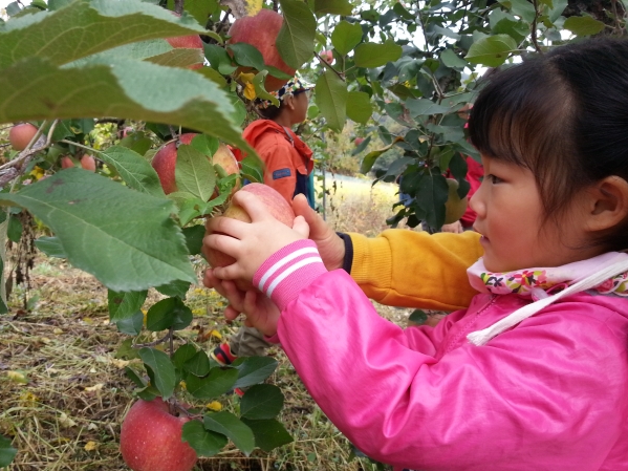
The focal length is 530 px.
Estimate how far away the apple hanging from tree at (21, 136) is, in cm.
166.0
